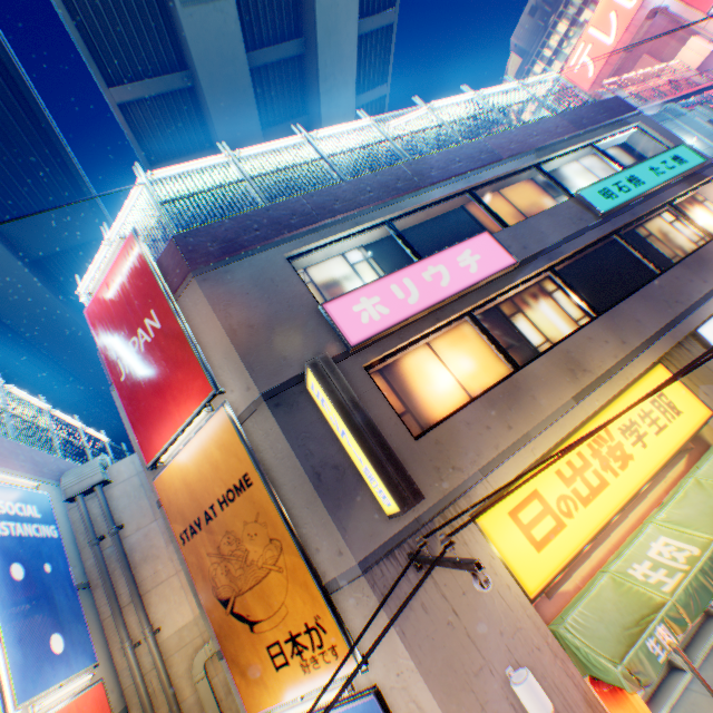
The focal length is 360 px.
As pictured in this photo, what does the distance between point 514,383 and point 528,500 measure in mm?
2073

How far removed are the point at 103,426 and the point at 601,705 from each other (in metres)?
40.6

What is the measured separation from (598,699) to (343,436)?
5.02 m

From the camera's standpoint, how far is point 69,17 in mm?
12070

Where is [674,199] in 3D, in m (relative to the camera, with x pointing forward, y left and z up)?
(10.60, -9.46, 4.65)

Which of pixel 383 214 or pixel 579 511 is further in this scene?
pixel 383 214

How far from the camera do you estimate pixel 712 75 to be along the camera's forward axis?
3247cm

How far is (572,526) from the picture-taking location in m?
5.81

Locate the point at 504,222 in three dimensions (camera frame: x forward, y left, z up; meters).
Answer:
(9.13, -3.78, 3.44)

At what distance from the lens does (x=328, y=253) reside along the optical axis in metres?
8.34

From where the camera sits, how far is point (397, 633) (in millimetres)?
4750

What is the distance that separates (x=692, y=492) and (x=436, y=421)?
180 inches

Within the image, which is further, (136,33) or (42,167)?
(42,167)

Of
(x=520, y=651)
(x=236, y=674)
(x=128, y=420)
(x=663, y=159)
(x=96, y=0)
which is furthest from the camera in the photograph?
(x=96, y=0)

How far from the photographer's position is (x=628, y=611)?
16.2 ft

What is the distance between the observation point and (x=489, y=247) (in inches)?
324

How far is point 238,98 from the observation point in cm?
1560

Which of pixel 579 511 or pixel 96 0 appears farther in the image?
pixel 96 0

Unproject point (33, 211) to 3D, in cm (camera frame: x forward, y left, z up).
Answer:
(1720, 1556, 702)

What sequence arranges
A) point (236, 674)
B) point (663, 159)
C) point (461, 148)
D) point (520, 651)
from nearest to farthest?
1. point (520, 651)
2. point (236, 674)
3. point (461, 148)
4. point (663, 159)

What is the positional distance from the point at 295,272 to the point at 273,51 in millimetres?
14981

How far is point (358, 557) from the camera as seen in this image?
16.8ft

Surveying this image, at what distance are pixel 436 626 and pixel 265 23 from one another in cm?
2147
